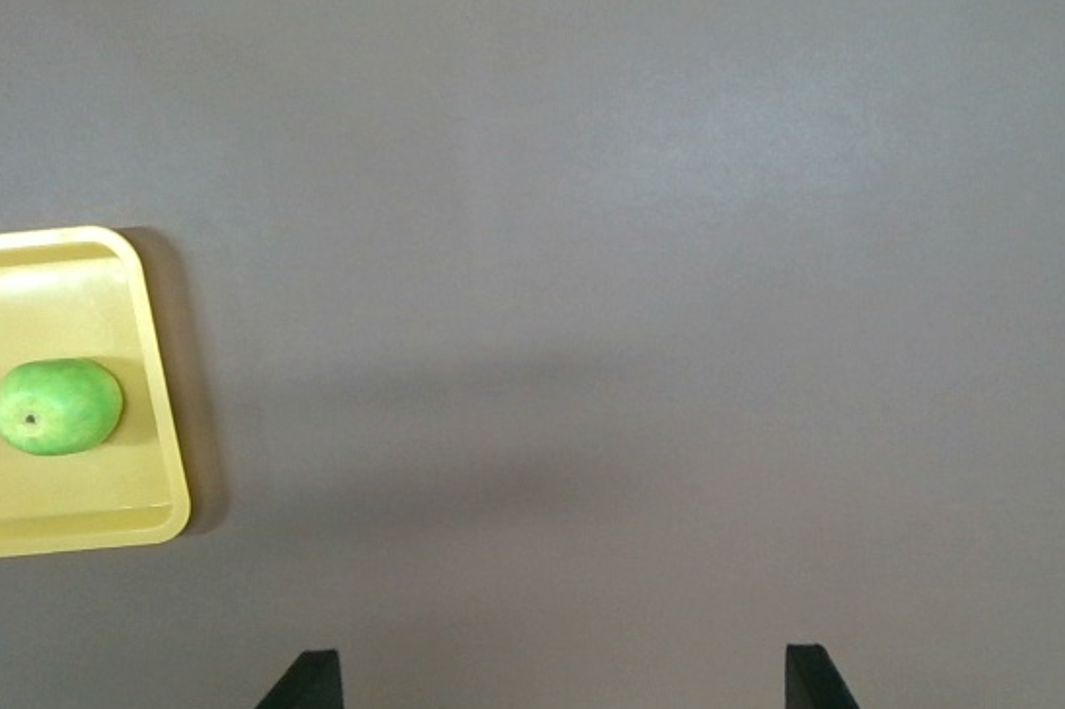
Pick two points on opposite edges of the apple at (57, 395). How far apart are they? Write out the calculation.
Actual size ≈ 7.4 cm
Endpoints: (57, 359), (57, 454)
Size in pixels = 454 - 359 = 95 px
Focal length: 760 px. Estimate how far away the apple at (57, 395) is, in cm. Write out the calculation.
Depth = focal length * actual size / size in pixels = 760 * 7.4 / 95 = 59.2 cm
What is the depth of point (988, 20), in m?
0.57
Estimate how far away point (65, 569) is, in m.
0.67
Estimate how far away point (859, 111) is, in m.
0.58
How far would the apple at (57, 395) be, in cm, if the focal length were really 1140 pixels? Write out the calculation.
Depth = focal length * actual size / size in pixels = 1140 * 7.4 / 95 = 88.8 cm
